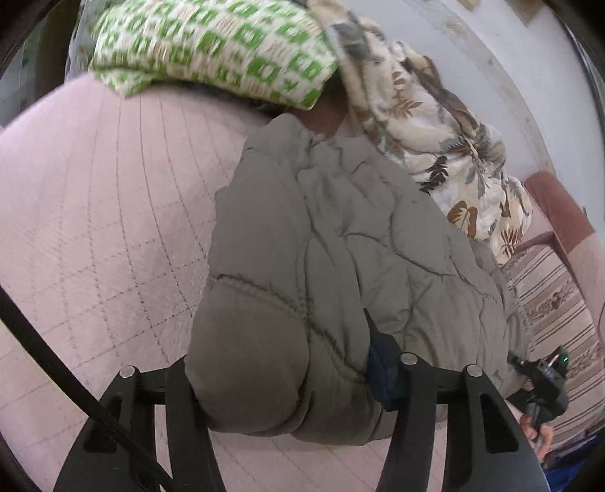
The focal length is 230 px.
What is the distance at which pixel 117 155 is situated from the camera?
0.196 metres

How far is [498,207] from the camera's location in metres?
0.494

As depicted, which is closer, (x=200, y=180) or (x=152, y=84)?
(x=200, y=180)

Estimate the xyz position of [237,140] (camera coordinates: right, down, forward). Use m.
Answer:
(-0.098, -0.174, 0.322)

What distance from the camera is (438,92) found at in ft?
1.326

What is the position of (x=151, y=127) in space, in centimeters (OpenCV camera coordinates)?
(-21.2, -17.8, 24.3)

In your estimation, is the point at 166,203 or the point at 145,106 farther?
the point at 145,106

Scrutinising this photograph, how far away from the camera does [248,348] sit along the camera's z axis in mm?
74

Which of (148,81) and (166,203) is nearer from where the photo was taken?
(166,203)

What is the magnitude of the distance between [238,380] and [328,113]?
44.3 centimetres

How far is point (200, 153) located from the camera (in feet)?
0.875

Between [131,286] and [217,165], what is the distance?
0.622 feet

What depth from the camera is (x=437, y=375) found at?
2.65 inches

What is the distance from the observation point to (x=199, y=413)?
5.4 cm

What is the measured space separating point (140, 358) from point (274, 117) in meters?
0.475

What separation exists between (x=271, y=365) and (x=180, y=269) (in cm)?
14.3

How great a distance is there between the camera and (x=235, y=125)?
33.6cm
